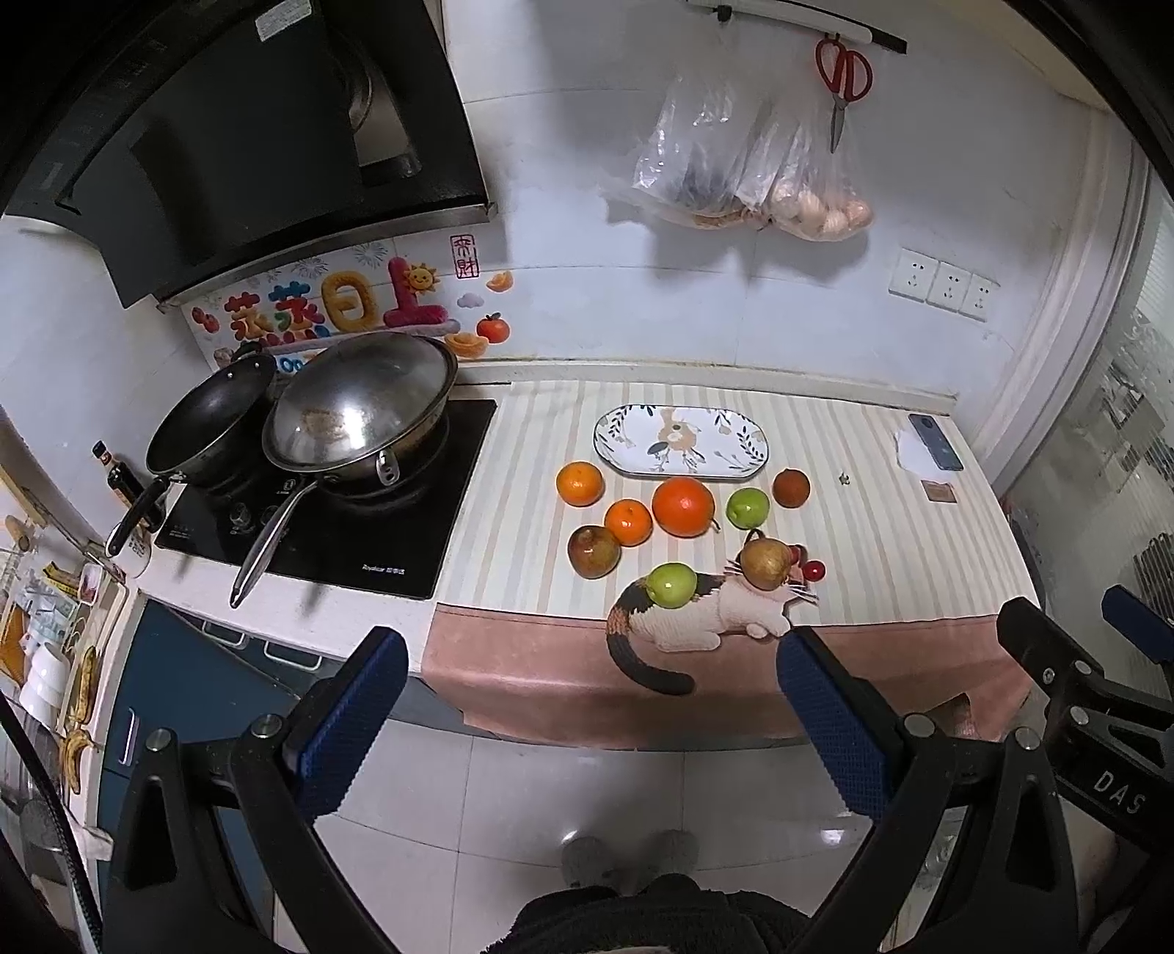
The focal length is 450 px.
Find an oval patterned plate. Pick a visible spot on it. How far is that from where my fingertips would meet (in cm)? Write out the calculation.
Where the fingertips would meet: pixel (589, 614), depth ≈ 13.1 cm
Oval patterned plate: pixel (637, 439), depth ≈ 71.9 cm
Forward = object depth - fingertip depth = 71.9 - 13.1 = 58.8 cm
Right of the fingertips ≈ 7.8 cm
Down from the fingertips ≈ -13.0 cm
Total distance = √(forward² + right² + down²) = √(58.8² + 7.8² + (-13.0)²) = 60.7 cm
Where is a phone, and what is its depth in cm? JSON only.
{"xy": [927, 428], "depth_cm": 72.9}
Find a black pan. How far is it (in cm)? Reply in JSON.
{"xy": [218, 445], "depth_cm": 55.2}
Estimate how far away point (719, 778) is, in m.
1.018
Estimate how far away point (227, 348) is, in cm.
78.0
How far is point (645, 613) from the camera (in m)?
0.534
